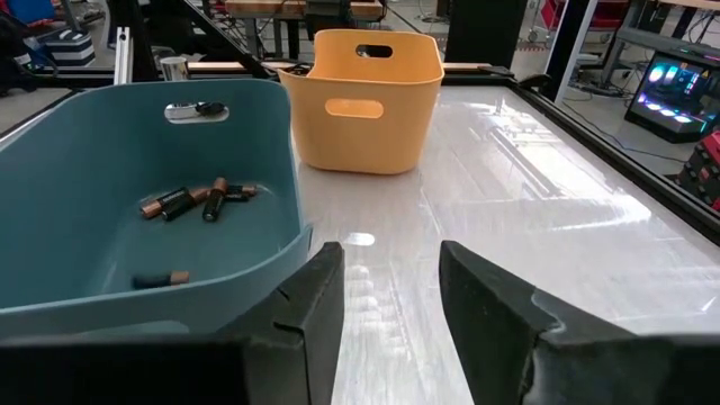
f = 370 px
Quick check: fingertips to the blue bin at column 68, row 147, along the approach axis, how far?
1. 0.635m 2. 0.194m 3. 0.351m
2
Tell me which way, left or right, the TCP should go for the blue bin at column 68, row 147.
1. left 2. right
1
